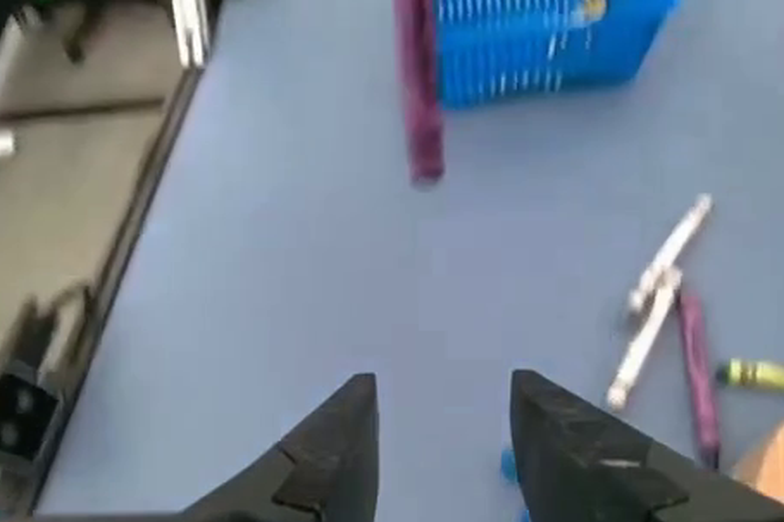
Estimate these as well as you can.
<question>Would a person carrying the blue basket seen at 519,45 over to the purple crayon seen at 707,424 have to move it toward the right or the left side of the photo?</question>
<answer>Right.</answer>
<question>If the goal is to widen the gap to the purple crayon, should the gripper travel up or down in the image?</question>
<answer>Up.</answer>
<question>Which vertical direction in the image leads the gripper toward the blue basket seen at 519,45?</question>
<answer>Up.</answer>
